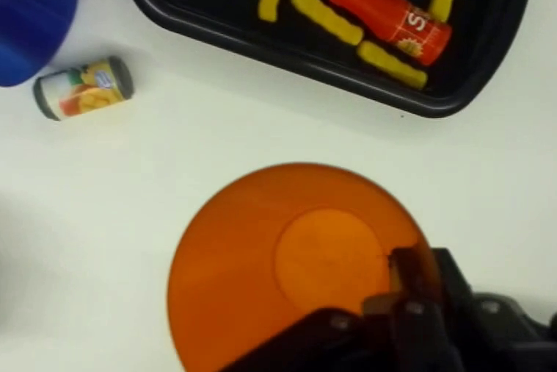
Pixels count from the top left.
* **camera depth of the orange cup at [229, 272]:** 18 cm.
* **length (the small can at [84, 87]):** 6 cm.
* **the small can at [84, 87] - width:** 3 cm.
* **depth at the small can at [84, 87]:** 32 cm.
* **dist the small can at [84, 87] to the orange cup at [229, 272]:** 20 cm.
